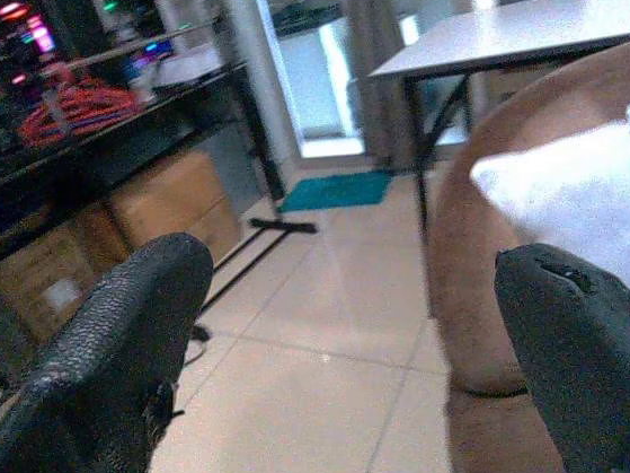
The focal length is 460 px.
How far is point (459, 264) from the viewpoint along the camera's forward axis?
0.579 meters

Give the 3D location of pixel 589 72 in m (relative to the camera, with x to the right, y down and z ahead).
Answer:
(0.411, -0.245, 0.675)

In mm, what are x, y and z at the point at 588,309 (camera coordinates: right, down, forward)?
(42, 11, 71)

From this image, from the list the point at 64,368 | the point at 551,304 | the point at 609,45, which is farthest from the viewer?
the point at 609,45

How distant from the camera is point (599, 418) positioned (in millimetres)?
67

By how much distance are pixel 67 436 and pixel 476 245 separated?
1.865 feet

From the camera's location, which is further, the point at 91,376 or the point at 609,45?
the point at 609,45

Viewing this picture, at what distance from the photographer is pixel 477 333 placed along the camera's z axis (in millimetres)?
579

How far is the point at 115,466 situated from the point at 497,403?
652mm

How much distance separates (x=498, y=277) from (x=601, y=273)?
1.13 inches

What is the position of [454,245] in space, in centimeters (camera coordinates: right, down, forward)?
(18.0, 1.2, 58.8)

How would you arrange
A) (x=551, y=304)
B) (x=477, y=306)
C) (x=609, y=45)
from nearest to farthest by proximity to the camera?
1. (x=551, y=304)
2. (x=477, y=306)
3. (x=609, y=45)

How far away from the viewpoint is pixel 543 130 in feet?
2.093

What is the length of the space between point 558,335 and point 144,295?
0.221 ft

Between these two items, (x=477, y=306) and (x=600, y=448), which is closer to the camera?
(x=600, y=448)

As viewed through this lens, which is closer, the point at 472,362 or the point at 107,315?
the point at 107,315

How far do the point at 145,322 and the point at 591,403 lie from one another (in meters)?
0.068

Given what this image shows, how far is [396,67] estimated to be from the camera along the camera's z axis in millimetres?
974

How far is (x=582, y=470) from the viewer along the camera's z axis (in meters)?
0.073

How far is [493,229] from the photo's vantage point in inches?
22.71

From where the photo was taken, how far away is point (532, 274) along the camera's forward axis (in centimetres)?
8.6

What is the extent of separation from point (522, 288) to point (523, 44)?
946 mm

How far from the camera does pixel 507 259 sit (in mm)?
98
